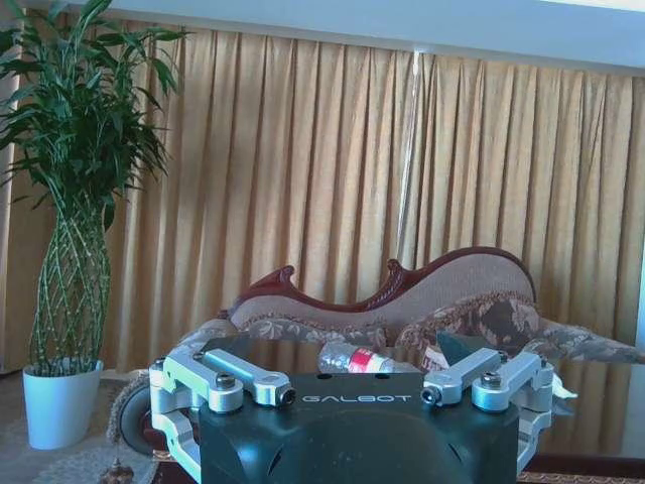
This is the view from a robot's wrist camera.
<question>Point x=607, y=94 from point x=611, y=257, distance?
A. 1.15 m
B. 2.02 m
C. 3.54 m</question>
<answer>A</answer>
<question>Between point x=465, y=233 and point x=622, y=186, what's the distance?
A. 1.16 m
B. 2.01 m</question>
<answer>A</answer>
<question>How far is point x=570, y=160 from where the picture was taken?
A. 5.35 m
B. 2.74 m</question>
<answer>B</answer>
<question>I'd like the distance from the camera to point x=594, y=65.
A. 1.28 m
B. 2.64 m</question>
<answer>B</answer>
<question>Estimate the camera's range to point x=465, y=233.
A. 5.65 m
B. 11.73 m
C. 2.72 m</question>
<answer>C</answer>
